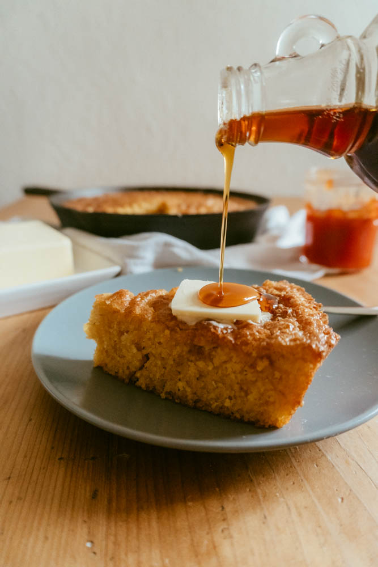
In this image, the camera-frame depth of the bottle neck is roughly 30.3 centimetres.
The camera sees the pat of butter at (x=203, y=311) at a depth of 29.5 centimetres.
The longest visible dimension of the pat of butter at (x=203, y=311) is 4.5 centimetres.
